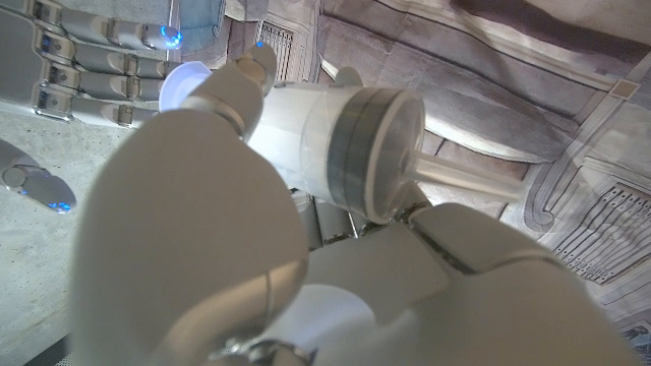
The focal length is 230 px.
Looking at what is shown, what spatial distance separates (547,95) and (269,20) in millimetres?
657

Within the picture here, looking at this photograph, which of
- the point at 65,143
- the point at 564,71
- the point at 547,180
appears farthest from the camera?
the point at 65,143

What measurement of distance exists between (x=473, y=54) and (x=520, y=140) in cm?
17.5

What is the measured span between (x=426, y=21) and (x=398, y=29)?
5.1cm

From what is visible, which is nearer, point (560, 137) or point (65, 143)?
point (560, 137)

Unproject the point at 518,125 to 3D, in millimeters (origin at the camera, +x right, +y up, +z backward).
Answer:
(375, 111, -430)

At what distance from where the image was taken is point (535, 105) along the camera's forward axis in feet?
1.38

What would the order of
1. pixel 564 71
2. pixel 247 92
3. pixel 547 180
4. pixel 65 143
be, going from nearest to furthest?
pixel 247 92 < pixel 564 71 < pixel 547 180 < pixel 65 143

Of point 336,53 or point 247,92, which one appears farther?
point 336,53

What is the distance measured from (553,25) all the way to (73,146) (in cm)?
117.1

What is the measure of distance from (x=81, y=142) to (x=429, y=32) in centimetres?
98.4

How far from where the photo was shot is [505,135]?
435 millimetres

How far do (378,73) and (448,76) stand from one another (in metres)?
0.13

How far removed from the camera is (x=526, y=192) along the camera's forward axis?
0.45m

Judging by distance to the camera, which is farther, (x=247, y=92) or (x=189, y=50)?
(x=189, y=50)

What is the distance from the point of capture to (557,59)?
38.9 cm

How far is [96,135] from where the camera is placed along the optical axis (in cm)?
72.1

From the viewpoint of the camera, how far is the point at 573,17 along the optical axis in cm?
36.2

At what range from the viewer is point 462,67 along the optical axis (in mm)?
427

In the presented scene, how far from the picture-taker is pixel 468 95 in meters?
0.43

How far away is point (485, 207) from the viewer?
0.49m

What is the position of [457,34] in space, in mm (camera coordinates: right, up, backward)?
(251, 262, -416)

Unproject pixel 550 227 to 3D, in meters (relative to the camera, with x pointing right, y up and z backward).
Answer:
(0.466, -0.071, -0.458)
